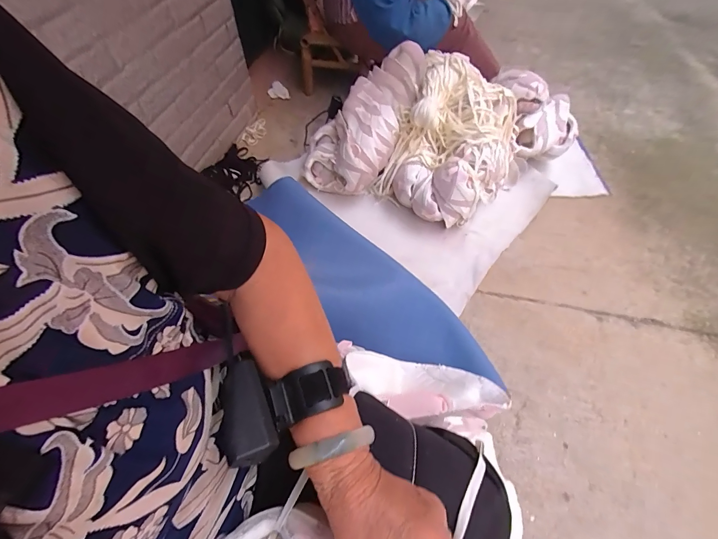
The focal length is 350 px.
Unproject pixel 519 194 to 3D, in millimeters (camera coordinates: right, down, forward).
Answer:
(527, -249, 1144)

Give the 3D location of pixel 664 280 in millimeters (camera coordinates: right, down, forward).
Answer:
(878, 30, 999)

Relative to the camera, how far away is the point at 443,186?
968 millimetres

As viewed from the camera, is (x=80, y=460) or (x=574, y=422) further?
(x=574, y=422)

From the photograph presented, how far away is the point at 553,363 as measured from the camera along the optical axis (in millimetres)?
839

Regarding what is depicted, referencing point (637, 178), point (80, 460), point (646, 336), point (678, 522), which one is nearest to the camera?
point (80, 460)

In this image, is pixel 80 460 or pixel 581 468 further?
pixel 581 468

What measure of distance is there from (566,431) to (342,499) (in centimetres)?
72.0

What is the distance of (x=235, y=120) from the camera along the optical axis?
4.227ft

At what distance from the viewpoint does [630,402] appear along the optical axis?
781 millimetres

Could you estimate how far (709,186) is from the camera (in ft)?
4.118

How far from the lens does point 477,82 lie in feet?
3.385

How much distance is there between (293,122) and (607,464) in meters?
1.471

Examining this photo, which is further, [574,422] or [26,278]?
[574,422]

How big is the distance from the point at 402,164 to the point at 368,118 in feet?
0.547

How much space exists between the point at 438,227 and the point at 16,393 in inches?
40.33

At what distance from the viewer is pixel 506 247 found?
1046 millimetres

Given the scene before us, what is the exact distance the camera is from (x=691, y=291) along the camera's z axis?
0.981 metres

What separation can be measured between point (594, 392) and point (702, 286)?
0.533 m

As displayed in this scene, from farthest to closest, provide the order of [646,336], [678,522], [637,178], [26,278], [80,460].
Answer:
[637,178] > [646,336] > [678,522] > [80,460] > [26,278]

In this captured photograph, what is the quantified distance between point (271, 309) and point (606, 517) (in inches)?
31.53

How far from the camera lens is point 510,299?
94.7 cm

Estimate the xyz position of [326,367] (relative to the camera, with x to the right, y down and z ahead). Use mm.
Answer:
(-26, 76, 271)
